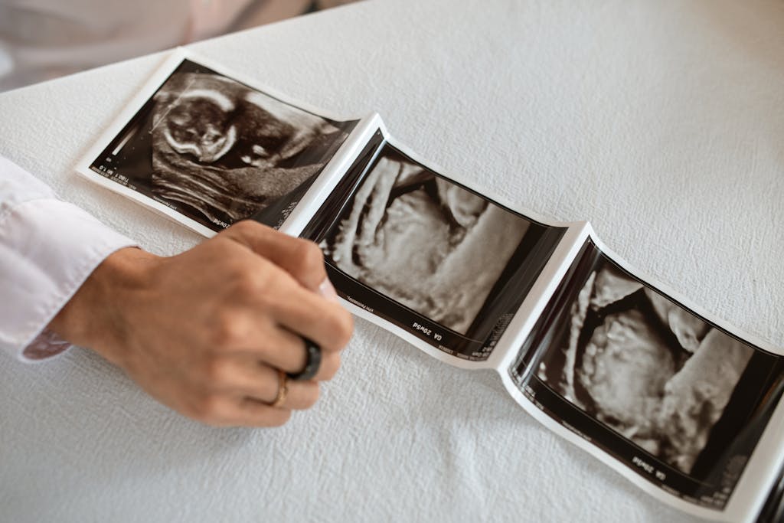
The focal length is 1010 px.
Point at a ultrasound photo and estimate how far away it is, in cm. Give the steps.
Position in the image: (220, 148)
Edge pixels: (109, 148), (334, 150)
Span in the image = √((334 - 109)² + (150 - 148)²) = 225 px
Physical span ≈ 8.8 cm
Depth = focal length × physical span / span in the image = 1010 × 8.8 / 225 = 39.5 cm
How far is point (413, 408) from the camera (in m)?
0.35
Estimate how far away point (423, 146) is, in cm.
40.6
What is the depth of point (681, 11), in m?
0.45
